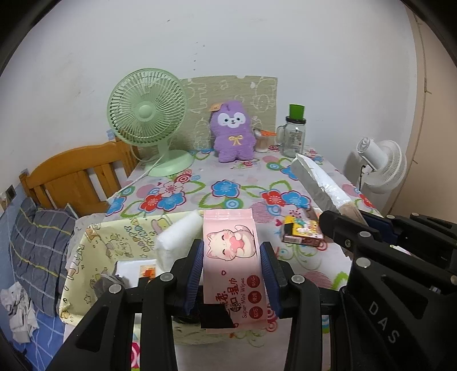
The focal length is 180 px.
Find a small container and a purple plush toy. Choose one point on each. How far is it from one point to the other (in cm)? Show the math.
Small container: pixel (289, 134), depth ≈ 54.1 cm
Purple plush toy: pixel (230, 124), depth ≈ 52.7 cm
Difference across the image ≈ 19.9 cm
Depth difference = 54.1 - 52.7 = 1.4 cm
Total distance = sqrt(difference across the image^2 + depth difference^2) = sqrt(19.9^2 + 1.4^2) = 19.9 cm
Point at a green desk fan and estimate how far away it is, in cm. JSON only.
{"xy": [148, 103], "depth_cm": 34.1}
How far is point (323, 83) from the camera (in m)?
0.539
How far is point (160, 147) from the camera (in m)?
0.516
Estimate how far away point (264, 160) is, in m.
0.566
